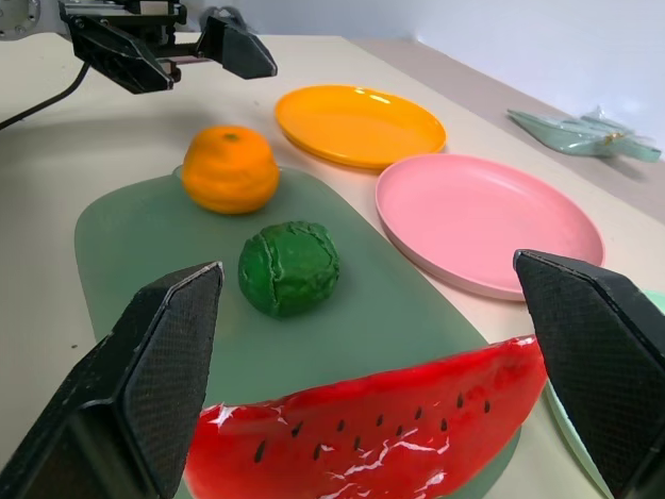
### What distance is the green mat at [132, 220] from the camera at?
0.322 m

### camera to the point at [151, 370] distance pls
0.063 m

### How far from the camera would you say the point at [293, 416] is?
0.141 m

